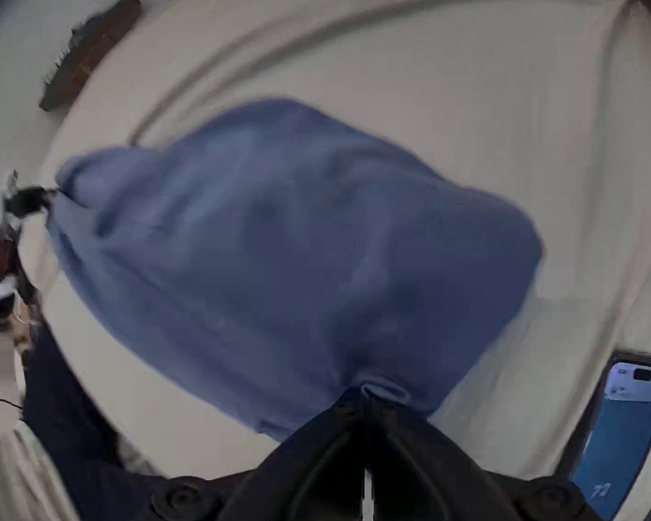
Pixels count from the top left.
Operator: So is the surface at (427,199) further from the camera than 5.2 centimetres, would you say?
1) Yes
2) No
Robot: 1) Yes
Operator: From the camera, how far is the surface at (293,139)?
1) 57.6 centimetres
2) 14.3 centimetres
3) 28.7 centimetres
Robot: 2) 14.3 centimetres
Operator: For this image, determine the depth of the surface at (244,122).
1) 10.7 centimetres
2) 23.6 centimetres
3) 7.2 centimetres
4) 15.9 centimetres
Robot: 4) 15.9 centimetres
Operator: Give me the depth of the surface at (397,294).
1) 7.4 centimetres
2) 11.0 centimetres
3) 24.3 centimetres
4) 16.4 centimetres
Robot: 2) 11.0 centimetres
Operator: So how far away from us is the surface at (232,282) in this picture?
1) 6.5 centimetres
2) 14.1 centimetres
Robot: 2) 14.1 centimetres
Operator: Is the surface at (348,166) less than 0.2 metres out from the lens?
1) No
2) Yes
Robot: 2) Yes
